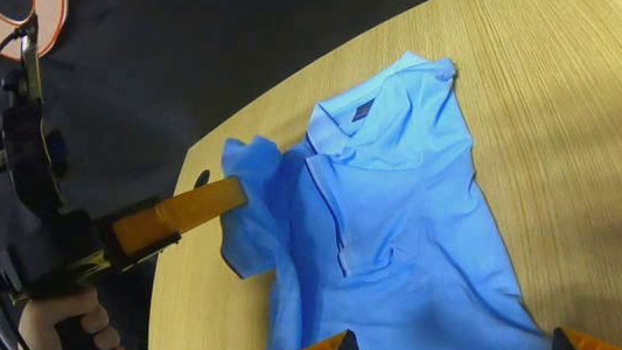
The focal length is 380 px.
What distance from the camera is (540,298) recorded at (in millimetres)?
177

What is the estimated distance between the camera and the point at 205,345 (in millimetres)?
421

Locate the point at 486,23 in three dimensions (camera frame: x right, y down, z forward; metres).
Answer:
(0.179, -0.194, 0.349)

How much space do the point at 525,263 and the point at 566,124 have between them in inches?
4.82

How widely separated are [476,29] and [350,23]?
0.716 ft

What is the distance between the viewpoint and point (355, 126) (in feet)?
1.300

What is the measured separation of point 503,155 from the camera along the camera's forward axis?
0.249 meters

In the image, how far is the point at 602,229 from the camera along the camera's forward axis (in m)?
0.167

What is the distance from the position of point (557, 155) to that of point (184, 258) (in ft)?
1.792

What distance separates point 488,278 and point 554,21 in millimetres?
288

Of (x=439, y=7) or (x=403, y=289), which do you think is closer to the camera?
(x=403, y=289)

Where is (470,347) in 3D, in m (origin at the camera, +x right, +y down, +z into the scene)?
(0.087, 0.119, 0.187)

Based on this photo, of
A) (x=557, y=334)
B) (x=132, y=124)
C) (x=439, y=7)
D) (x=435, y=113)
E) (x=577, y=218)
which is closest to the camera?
(x=557, y=334)

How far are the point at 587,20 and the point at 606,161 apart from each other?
183 millimetres

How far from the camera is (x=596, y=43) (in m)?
0.231

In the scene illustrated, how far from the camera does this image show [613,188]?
0.173 metres

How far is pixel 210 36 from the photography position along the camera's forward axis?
54.7 cm

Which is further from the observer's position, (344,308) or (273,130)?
(273,130)

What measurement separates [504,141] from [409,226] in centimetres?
10.6

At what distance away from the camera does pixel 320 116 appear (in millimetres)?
453

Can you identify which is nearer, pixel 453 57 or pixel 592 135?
pixel 592 135

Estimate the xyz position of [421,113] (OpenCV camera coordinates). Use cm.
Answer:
(9.7, -6.3, 31.8)

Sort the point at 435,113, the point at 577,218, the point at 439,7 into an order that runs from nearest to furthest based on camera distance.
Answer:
the point at 577,218 < the point at 435,113 < the point at 439,7
